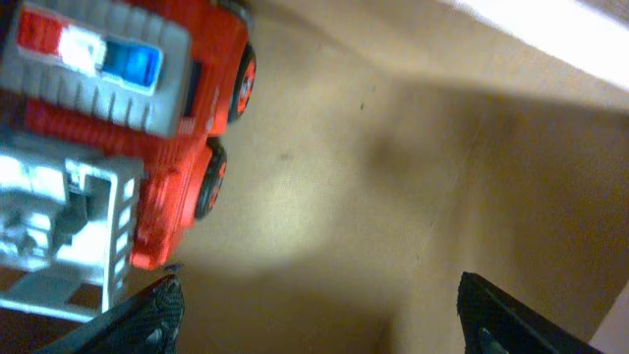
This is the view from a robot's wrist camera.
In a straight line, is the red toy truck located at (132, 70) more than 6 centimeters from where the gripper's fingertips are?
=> yes
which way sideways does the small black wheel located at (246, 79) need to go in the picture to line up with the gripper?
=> right
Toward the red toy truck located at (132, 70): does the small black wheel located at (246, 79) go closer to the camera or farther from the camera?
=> closer
